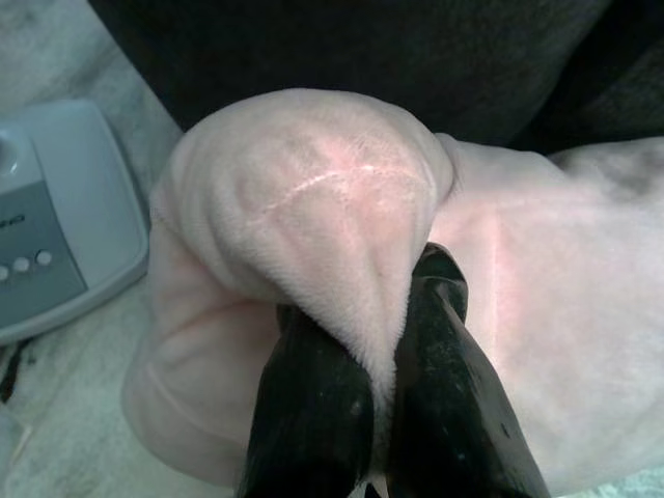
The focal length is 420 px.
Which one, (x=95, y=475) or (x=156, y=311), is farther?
(x=95, y=475)

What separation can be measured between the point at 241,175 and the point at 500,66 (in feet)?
0.588

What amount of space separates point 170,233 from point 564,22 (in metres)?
0.186

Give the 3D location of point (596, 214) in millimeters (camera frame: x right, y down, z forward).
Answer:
(85, -10, 137)

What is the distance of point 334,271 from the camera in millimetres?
59

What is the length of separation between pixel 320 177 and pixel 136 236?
0.432 m

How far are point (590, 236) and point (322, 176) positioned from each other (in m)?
0.106

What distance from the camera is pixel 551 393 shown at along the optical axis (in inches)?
4.52

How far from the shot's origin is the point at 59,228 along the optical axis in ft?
1.357

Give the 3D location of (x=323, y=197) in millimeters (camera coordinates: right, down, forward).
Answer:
(-2, -7, 61)

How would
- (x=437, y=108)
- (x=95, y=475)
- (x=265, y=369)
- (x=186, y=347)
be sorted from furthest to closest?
1. (x=95, y=475)
2. (x=437, y=108)
3. (x=186, y=347)
4. (x=265, y=369)

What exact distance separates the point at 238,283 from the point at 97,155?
1.549ft

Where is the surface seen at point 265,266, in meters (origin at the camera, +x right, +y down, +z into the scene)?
(-0.010, 0.003, 0.060)

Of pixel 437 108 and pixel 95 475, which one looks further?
pixel 95 475

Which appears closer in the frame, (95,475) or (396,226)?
(396,226)

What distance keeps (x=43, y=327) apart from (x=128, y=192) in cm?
15.7

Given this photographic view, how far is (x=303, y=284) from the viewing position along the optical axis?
0.059 m

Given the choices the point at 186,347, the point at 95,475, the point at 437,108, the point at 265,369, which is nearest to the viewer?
the point at 265,369

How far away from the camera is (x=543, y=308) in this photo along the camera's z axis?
11.9 cm

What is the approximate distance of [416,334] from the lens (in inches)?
2.40

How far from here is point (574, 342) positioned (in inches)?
4.65

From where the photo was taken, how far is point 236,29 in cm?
15.6

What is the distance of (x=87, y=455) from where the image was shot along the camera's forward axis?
0.398 metres
